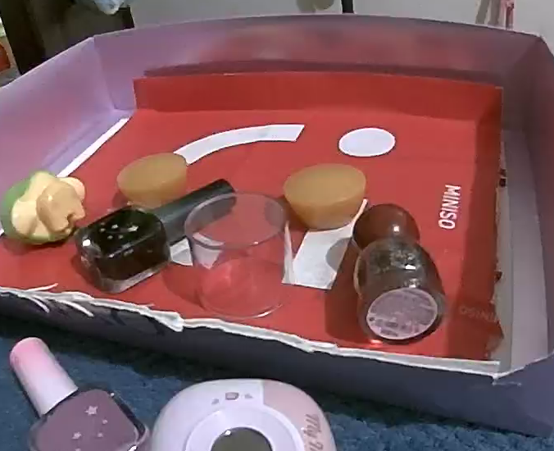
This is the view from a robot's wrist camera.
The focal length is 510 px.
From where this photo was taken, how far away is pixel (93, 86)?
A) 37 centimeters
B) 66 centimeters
A
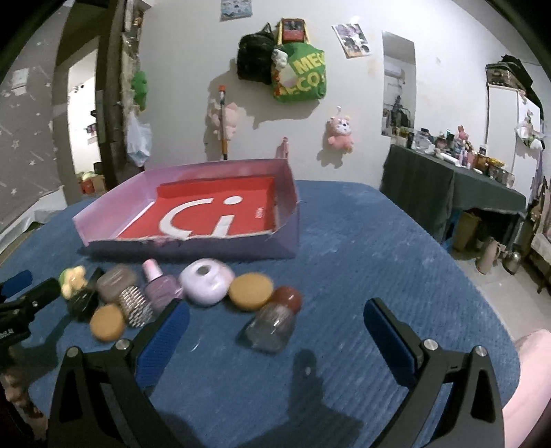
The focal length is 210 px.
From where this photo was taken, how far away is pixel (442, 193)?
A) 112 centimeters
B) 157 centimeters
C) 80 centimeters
C
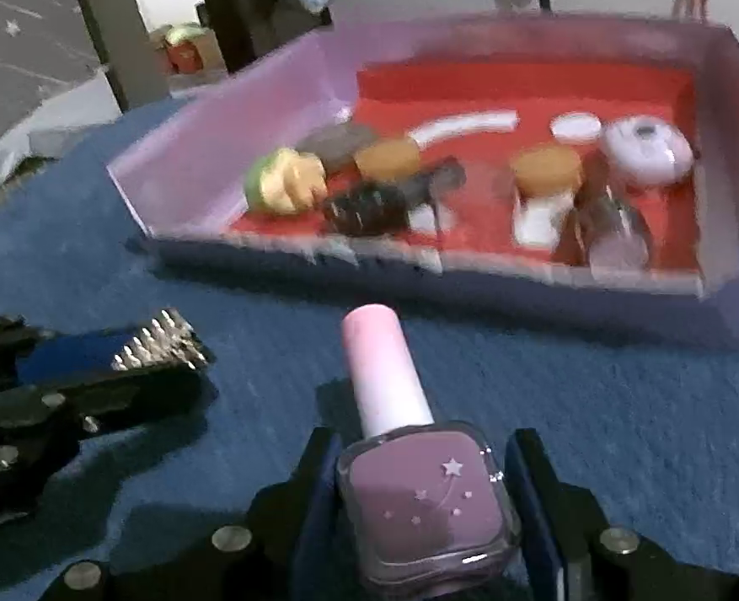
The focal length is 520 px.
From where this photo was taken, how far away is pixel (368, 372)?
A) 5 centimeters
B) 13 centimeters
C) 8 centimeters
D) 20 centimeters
B
